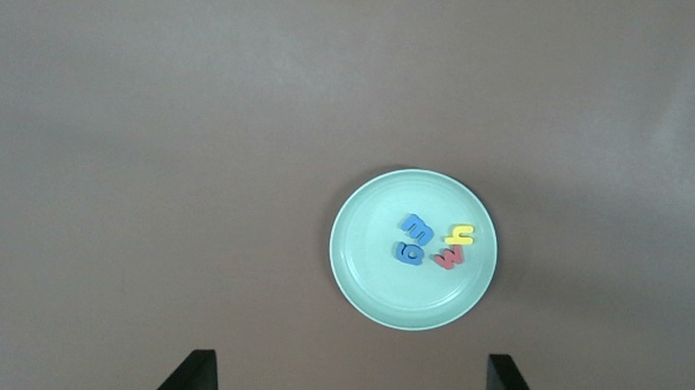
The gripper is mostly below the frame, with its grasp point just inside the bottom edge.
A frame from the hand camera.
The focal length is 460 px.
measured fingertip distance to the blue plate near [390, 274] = 41.3 cm
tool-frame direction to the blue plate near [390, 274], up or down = down
